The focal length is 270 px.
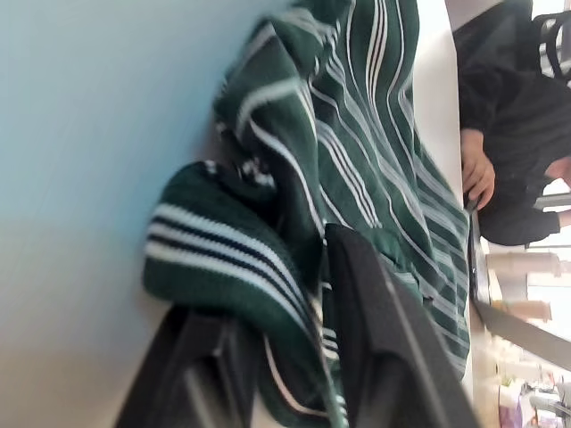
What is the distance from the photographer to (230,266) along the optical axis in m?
0.06

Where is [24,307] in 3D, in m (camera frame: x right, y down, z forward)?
(-0.061, 0.018, 0.062)

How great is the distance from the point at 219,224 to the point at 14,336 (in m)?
0.05

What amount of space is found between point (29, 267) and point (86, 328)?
2.0 centimetres

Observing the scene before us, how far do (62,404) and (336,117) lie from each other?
147 mm

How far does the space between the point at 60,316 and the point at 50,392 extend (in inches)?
0.71

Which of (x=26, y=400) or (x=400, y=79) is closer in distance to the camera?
(x=26, y=400)

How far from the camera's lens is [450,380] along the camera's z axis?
0.05 meters

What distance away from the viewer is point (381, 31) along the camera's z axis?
165mm

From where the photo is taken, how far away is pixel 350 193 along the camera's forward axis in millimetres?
144

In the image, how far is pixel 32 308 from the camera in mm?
63

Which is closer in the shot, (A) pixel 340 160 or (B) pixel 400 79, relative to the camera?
(A) pixel 340 160

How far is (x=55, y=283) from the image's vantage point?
6.6 cm

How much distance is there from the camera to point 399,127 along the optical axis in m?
0.21

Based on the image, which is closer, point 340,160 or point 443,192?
point 340,160

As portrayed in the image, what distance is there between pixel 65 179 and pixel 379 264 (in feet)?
0.27

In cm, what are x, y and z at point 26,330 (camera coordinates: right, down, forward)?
(-6.0, 2.4, 6.2)

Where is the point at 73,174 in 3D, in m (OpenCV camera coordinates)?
(-0.054, -0.013, 0.069)

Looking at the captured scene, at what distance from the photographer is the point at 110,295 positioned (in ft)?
0.23

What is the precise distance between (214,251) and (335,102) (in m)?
0.11

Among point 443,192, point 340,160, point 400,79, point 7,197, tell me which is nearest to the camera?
point 7,197

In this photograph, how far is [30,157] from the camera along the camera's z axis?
0.06 metres

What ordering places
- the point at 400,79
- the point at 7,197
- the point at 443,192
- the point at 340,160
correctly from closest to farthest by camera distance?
the point at 7,197 < the point at 340,160 < the point at 400,79 < the point at 443,192
